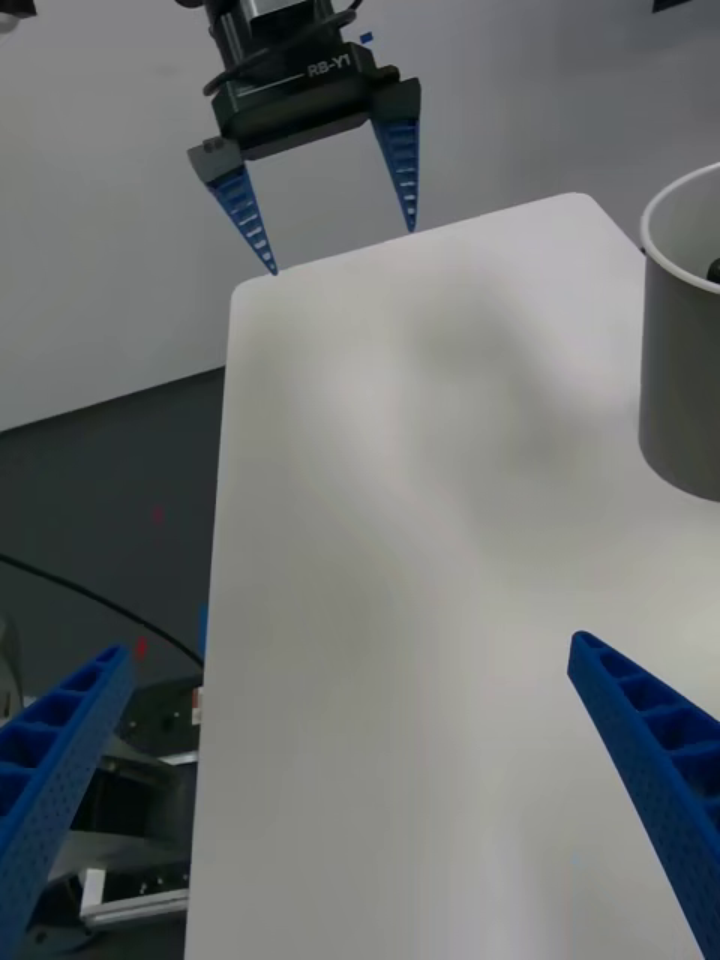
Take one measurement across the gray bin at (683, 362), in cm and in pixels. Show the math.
True size ≈ 26.7 cm
Edge pixels: (679, 179), (679, 488)
Size in pixels = 488 − 179 = 309 px
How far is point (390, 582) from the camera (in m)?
0.559
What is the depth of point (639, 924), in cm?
36.2
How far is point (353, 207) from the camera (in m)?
1.760
